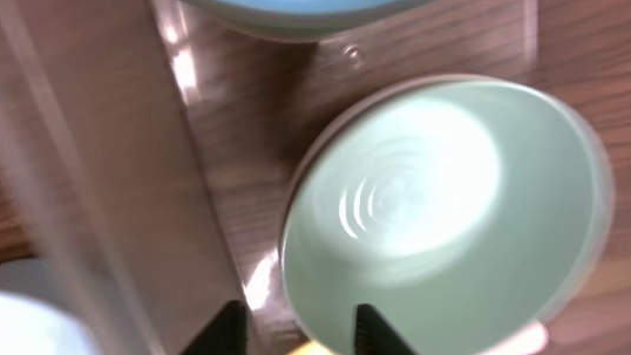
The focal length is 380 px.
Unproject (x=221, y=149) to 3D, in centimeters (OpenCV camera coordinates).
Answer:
(-4.5, -1.3, 17.9)

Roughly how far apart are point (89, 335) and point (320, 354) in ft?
0.429

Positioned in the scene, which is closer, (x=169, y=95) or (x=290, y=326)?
(x=169, y=95)

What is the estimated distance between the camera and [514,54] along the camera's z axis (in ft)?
0.571

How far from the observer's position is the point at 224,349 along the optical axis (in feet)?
0.227

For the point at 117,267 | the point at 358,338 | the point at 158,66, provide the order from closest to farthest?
the point at 358,338 → the point at 158,66 → the point at 117,267

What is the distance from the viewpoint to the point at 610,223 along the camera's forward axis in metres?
0.207

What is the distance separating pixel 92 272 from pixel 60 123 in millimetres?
79

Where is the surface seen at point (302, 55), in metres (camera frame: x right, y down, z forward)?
(-0.006, -0.054, 0.168)

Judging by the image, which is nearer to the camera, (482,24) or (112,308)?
(482,24)

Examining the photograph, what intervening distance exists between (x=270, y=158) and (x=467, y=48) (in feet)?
0.335

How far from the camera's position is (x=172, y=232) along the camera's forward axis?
0.628 feet

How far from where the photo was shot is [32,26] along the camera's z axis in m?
0.156

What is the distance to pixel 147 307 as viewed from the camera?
0.205 meters

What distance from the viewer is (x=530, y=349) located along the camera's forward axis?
0.232 metres

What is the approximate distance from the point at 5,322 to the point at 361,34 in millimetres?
239

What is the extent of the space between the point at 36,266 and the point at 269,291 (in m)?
0.115

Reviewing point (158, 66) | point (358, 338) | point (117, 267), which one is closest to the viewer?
point (358, 338)

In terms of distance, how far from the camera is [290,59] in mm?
168

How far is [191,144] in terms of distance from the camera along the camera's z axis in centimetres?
17.7

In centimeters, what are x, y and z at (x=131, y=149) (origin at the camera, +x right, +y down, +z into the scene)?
(-8.7, -1.3, 17.6)

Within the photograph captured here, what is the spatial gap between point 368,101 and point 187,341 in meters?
0.167
